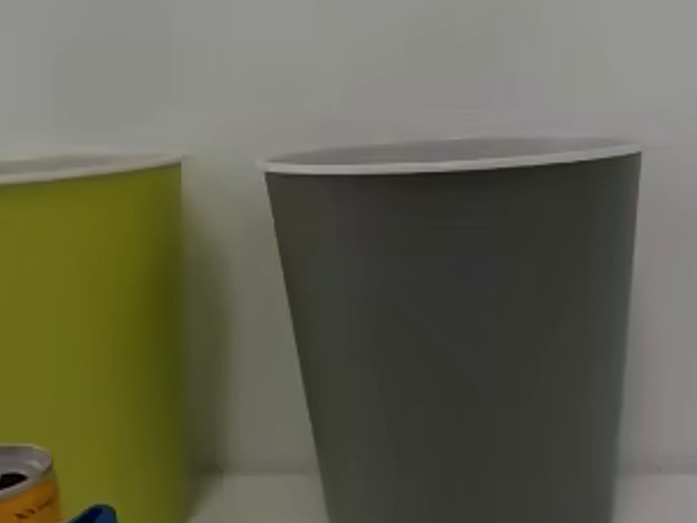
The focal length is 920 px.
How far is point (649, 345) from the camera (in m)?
0.607
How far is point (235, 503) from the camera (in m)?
0.599
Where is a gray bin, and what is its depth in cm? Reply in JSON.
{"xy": [461, 356], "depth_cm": 41.7}
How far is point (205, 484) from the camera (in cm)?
63.3
